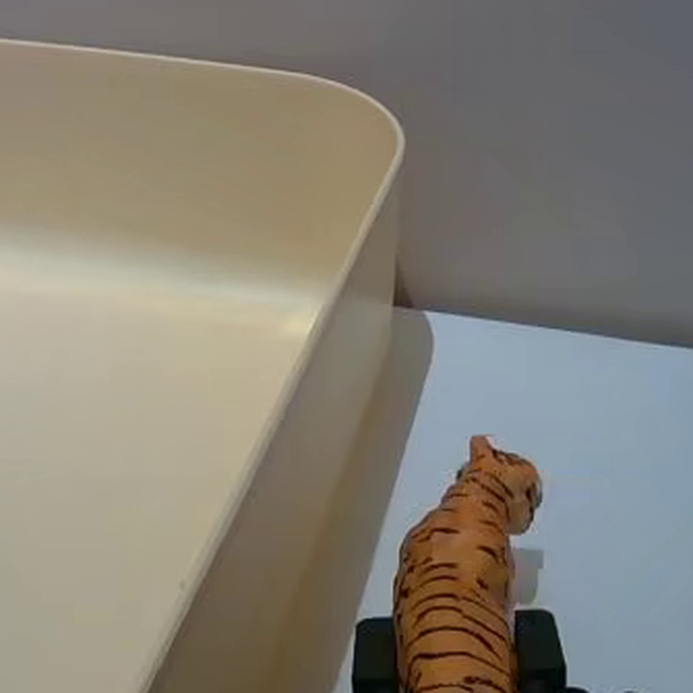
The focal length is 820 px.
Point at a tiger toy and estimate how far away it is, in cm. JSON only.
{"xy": [462, 582], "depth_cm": 16.5}
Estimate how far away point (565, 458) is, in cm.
26.0
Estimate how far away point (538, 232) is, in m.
0.282
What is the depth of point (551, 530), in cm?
24.0
